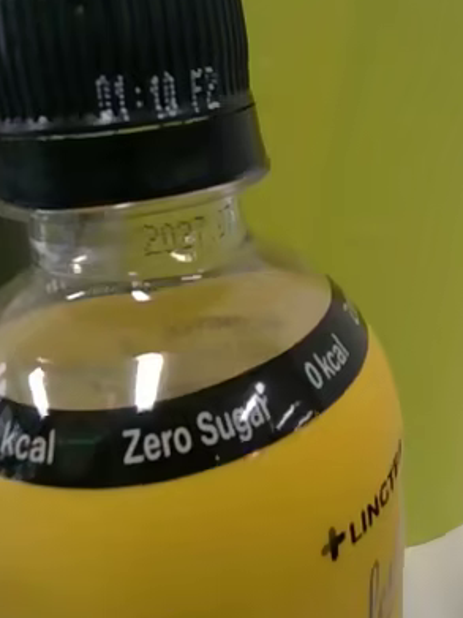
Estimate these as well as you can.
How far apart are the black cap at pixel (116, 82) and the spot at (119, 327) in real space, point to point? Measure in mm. About 24 millimetres.
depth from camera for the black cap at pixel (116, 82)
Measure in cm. About 5.6 centimetres.
